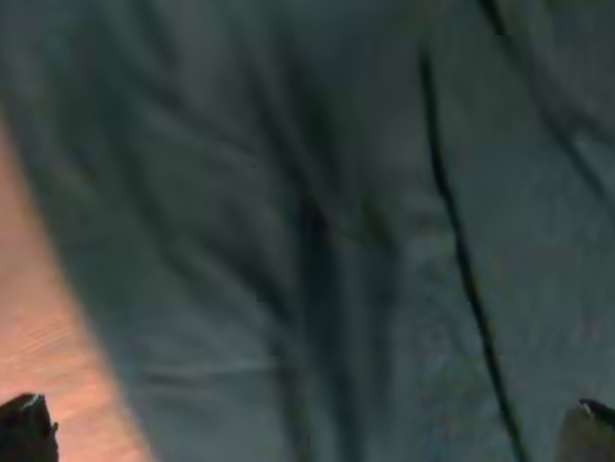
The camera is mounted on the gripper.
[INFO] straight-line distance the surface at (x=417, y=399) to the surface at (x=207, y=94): 127 mm
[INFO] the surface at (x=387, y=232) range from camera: 185 mm
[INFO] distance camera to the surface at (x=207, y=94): 191 mm
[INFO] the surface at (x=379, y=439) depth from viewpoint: 179 mm
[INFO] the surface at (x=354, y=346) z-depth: 182 mm
